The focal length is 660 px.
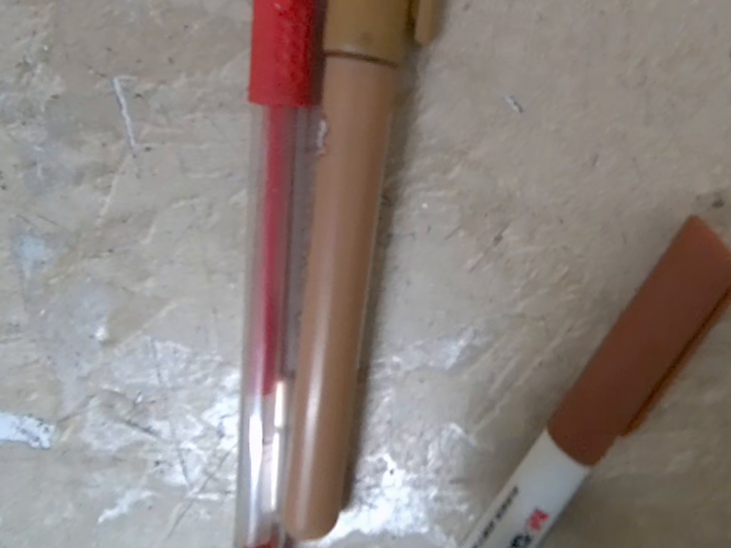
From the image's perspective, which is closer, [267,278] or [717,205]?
[717,205]

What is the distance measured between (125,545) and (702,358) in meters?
0.118

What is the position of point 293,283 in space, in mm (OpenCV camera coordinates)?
(-12, 1, 127)

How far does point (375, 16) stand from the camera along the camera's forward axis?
0.106 meters

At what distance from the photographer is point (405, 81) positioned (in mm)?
117

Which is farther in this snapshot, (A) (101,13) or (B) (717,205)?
(A) (101,13)

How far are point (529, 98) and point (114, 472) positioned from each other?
0.347ft

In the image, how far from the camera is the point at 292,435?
12.5 cm

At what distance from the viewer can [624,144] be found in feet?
0.346

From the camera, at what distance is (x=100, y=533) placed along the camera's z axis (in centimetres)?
15.0

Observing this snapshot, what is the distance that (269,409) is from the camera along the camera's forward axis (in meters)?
0.129

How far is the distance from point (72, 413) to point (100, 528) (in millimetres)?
22

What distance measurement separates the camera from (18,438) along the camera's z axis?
0.153 m

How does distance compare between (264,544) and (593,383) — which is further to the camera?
(264,544)

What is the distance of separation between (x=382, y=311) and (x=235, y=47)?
2.07 inches

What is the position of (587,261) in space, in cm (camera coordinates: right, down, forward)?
(3.9, -0.2, 11.0)

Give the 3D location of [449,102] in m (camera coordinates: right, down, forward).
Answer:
(0.015, -0.028, 0.115)

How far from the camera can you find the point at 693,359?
106mm

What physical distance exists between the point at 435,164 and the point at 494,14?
0.087 feet

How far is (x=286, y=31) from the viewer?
0.373ft

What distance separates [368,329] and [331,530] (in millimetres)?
38
